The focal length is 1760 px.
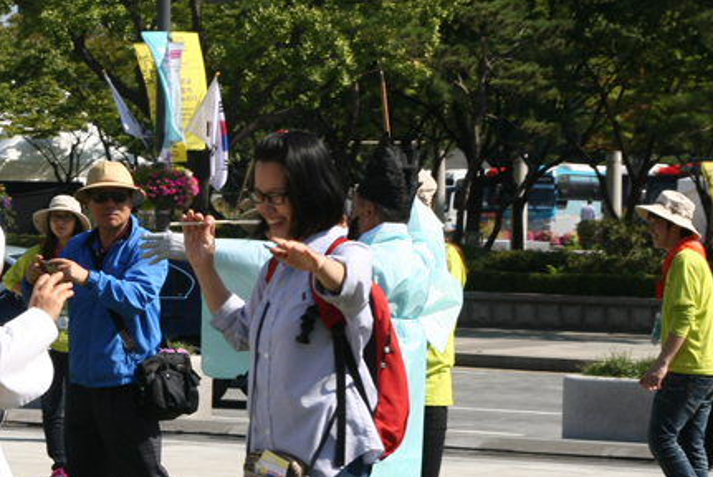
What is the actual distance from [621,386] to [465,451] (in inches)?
55.9

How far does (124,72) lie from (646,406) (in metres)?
30.3

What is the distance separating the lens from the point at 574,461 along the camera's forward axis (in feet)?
45.2

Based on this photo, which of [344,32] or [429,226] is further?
[344,32]

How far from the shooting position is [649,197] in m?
63.6

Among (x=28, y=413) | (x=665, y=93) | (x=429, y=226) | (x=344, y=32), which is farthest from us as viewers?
(x=665, y=93)

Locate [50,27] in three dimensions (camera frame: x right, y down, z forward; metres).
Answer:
(-5.46, -3.77, 31.30)

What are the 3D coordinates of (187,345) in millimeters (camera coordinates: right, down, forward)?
(-1888, 1192, 19579)

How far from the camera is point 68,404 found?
26.7ft

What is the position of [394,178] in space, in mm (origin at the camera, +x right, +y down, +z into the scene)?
(124, -198, 5850)

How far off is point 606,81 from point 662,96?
273cm

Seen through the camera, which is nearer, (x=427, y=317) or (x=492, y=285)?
(x=427, y=317)

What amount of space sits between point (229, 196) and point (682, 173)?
13.6 metres

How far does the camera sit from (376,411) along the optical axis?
4991 millimetres

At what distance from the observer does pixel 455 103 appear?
3757 cm

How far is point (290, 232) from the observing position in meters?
4.95

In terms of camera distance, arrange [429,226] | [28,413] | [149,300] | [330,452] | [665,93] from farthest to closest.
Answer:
[665,93] > [28,413] > [149,300] > [429,226] > [330,452]

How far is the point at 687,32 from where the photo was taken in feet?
110

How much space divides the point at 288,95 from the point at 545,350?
30.8 feet

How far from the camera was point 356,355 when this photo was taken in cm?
482

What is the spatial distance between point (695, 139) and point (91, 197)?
1003 inches

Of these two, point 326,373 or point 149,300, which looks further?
point 149,300

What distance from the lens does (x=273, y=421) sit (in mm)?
4772
